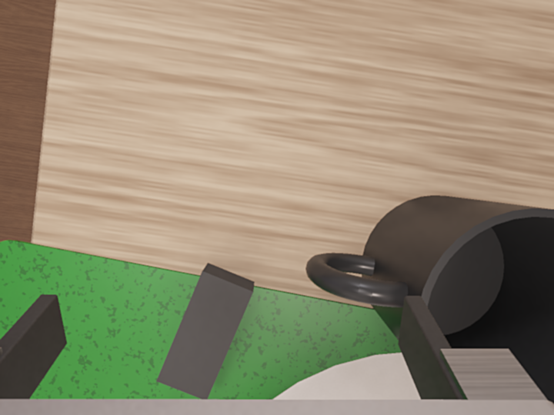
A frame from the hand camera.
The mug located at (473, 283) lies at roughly 24.4 cm from the camera.
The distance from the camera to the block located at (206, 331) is 22.5 cm.
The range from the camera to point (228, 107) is 24.0 cm.
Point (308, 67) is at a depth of 23.9 cm.
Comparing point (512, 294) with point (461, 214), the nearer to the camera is point (461, 214).
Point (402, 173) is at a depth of 24.5 cm.
